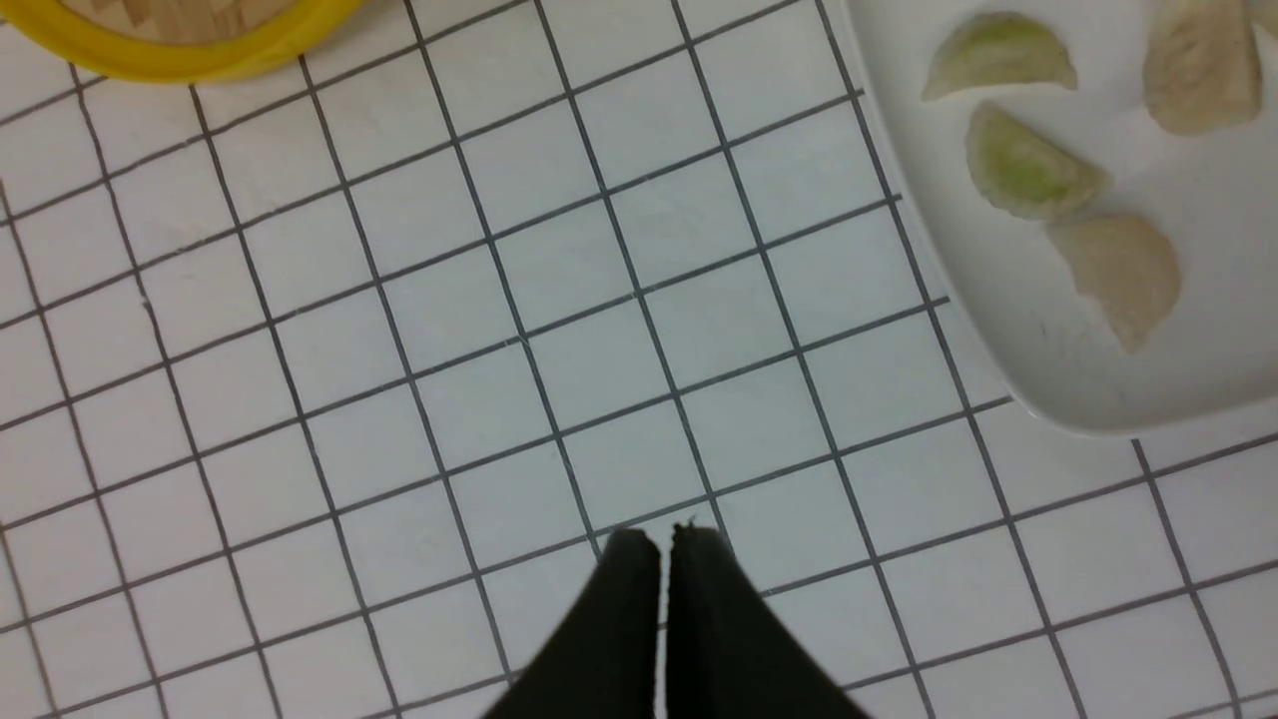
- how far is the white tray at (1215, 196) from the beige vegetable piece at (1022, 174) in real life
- A straight line from the beige vegetable piece at (1022, 174) to the white tray at (1215, 196) would be 6.4cm long.
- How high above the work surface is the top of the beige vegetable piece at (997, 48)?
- Measured up from the work surface, the highest point of the beige vegetable piece at (997, 48) is at 1.8cm.
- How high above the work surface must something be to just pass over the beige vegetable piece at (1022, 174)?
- Measured up from the work surface, the highest point of the beige vegetable piece at (1022, 174) is at 2.0cm.
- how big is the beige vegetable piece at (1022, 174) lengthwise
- The length of the beige vegetable piece at (1022, 174) is about 4.3cm.
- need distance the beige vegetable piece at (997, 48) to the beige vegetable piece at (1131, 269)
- distance from the beige vegetable piece at (997, 48) to the beige vegetable piece at (1131, 269) is roughly 8.4cm
